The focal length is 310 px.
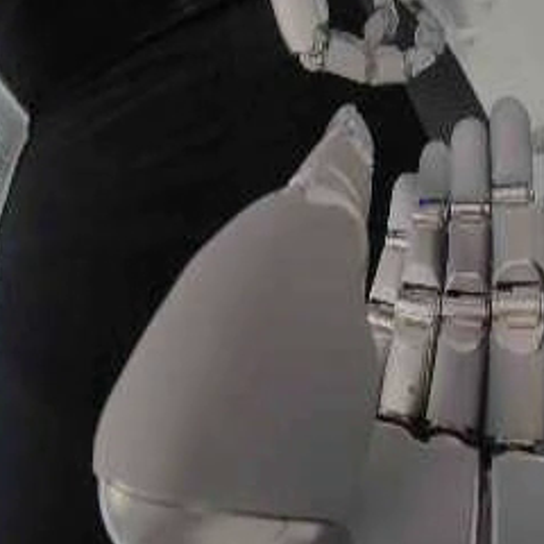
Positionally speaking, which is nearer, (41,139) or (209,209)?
(209,209)

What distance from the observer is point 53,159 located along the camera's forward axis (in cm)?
135.3

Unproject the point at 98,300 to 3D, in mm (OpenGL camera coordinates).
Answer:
(-581, -83, -952)

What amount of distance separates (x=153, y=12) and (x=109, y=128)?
1.960ft

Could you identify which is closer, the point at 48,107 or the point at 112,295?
the point at 112,295

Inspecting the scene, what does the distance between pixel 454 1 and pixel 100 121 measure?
1.570 m

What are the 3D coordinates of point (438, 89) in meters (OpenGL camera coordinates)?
(0.199, 0.177, -0.309)

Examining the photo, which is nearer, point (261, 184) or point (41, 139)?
point (261, 184)

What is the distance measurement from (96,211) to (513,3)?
1292 millimetres

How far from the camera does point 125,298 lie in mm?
923

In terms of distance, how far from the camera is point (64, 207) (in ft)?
3.871

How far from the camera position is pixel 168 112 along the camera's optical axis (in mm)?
1194

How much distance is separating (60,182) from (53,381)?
766 millimetres

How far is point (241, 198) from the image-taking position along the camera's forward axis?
0.928 meters

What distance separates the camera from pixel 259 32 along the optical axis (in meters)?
1.236

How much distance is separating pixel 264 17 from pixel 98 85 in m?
0.997

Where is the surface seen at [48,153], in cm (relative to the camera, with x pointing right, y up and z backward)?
(-123.4, 48.0, -139.9)

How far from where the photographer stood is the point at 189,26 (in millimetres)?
1449

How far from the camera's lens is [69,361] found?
0.906 meters

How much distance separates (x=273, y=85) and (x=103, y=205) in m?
0.755

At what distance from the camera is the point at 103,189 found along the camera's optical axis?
1137mm

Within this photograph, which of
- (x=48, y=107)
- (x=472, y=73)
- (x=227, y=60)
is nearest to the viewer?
(x=472, y=73)

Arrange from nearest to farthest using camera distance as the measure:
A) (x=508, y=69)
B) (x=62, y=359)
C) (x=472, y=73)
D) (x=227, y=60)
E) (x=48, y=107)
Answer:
(x=508, y=69) → (x=472, y=73) → (x=62, y=359) → (x=227, y=60) → (x=48, y=107)
